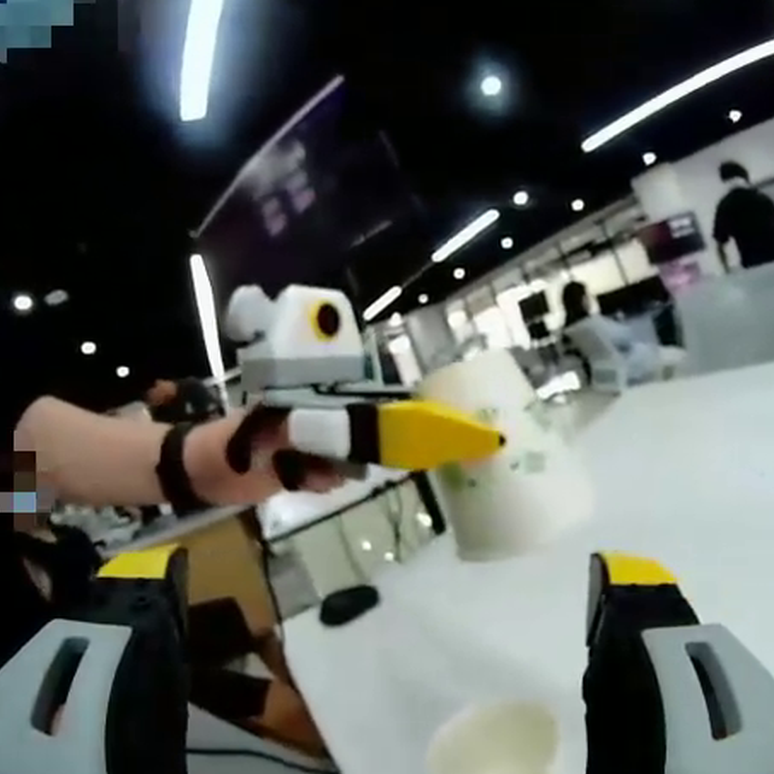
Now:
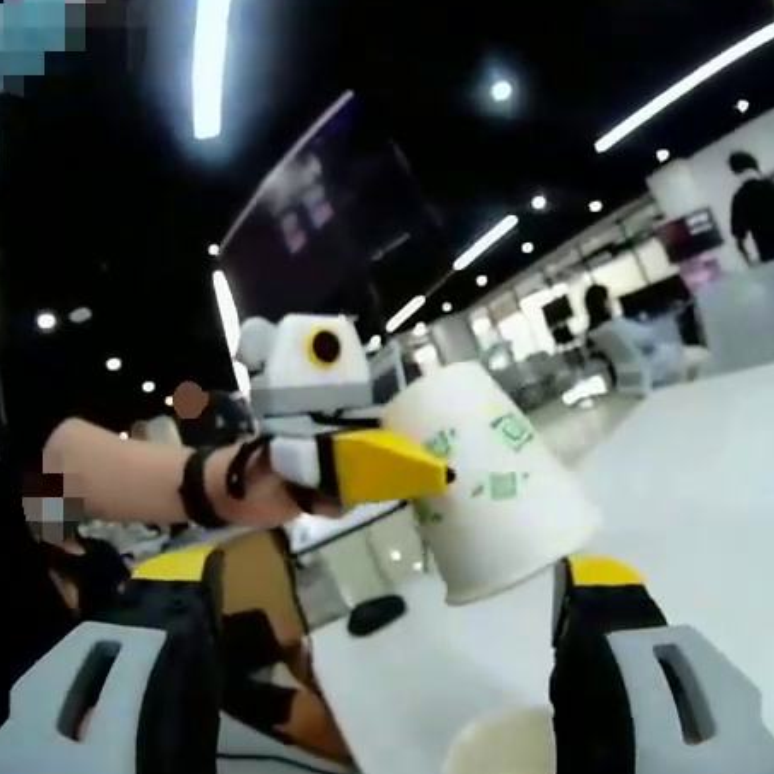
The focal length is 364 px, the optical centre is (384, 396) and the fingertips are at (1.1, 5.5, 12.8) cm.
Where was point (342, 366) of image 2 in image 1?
[341, 340]
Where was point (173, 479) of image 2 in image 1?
[150, 457]
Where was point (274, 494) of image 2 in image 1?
[265, 471]
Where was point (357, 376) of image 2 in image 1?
[353, 351]
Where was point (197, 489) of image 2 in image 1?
[175, 468]
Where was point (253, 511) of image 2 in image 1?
[241, 489]
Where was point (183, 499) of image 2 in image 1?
[160, 479]
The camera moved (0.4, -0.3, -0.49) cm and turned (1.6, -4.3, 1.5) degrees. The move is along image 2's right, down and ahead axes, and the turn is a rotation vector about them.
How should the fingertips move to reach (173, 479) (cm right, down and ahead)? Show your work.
Same point in image 1: (150, 457)
Lens distortion: too large to triangulate
Estimated depth ≈ 27.9 cm
Right of the camera ≈ -18.8 cm
Down from the camera ≈ 7.4 cm
Offset = (right, down, depth) - fingertips = (-18.8, 7.4, 27.9) - (1.1, 5.5, 12.8) = (-19.9, 1.9, 15.1) cm
Between the fingers? no
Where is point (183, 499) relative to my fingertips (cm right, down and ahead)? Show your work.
Same point in image 1: (160, 479)
Lens distortion: too large to triangulate
Estimated depth ≈ 27.3 cm
Right of the camera ≈ -17.5 cm
Down from the camera ≈ 9.0 cm
Offset = (right, down, depth) - fingertips = (-17.5, 9.0, 27.3) - (1.1, 5.5, 12.8) = (-18.6, 3.5, 14.5) cm
Between the fingers? no
